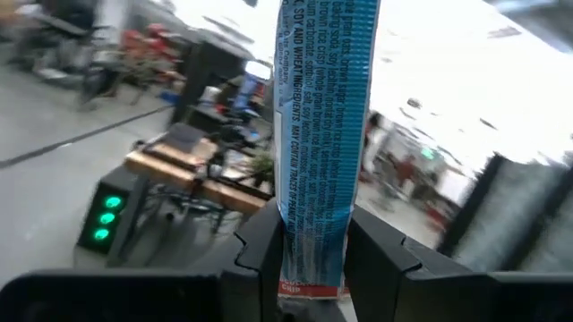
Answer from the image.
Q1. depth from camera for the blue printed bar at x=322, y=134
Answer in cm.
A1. 7.4 centimeters.

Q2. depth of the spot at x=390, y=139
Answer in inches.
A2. 166.5 inches.

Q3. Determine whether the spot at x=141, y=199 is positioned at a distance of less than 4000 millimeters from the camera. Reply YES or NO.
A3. YES.

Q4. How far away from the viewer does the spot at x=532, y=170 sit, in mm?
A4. 2145 millimeters.

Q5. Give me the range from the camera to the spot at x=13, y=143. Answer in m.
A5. 2.711 meters.

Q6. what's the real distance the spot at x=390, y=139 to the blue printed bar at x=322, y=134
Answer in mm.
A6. 4425 millimeters.

